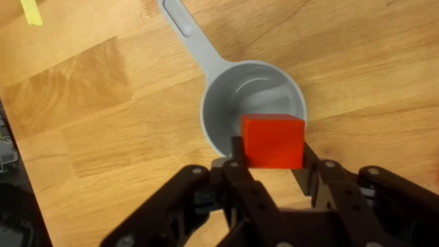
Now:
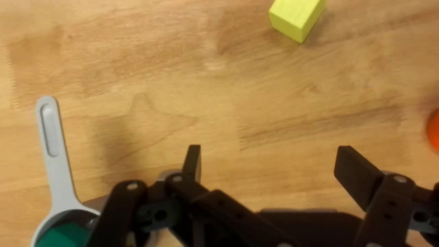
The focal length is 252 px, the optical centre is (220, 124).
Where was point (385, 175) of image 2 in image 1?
on the gripper
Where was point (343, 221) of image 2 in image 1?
on the gripper
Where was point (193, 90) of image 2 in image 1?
out of view
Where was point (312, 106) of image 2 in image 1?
out of view
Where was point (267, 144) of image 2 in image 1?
out of view
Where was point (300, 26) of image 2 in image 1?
out of view
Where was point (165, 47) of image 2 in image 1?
out of view
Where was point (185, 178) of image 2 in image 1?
on the gripper
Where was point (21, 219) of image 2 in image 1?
[163, 118]
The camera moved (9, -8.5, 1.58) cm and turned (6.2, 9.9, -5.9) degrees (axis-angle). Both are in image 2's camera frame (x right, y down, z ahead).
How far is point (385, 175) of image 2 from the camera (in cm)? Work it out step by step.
Match in image 1: it moves with the camera, so can't triangulate
Depth by eye ~ 12.1 cm
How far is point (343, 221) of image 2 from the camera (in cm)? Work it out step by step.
Match in image 1: it moves with the camera, so can't triangulate
Depth by eye ~ 9.1 cm
